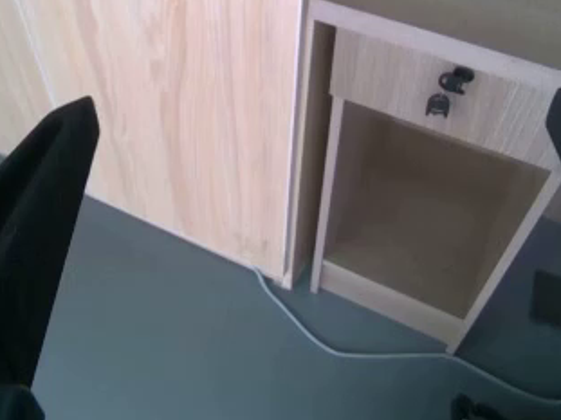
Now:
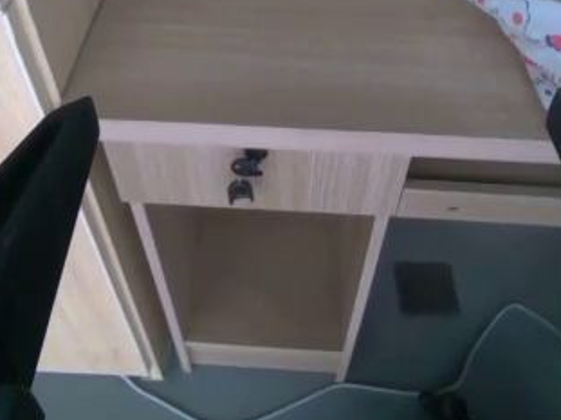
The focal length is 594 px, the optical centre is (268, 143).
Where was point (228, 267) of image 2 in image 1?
[379, 213]
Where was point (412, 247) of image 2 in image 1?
out of view
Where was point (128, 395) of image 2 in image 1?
[257, 294]
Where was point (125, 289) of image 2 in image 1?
[298, 181]
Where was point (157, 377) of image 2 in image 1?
[287, 286]
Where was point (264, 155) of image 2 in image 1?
[470, 78]
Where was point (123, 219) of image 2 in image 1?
[321, 112]
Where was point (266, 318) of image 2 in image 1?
[401, 266]
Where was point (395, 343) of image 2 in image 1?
[517, 339]
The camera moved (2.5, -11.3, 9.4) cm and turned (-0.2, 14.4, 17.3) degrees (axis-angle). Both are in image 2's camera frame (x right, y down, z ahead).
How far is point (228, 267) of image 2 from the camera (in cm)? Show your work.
In image 1: (379, 213)
Lens distortion: small
With the camera's turn undone = (379, 213) rotated by (0.2, -14.4, -17.3) degrees = (246, 196)
Parallax in y = 196 − 267 = -71 px
Pixels from centre = 196 − 143 = 53 px
Depth = (focal length × move down − pixels from centre × move ahead) / parallax = (594 × (-11.3) − 53 × 9.4) / (-71) = (-6712.2 − 498.2) / (-71) = -7210.4 / (-71) = 101.6 cm
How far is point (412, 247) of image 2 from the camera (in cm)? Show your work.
In image 1: out of view, so can't triangulate
Depth by eye ≈ 113.0 cm
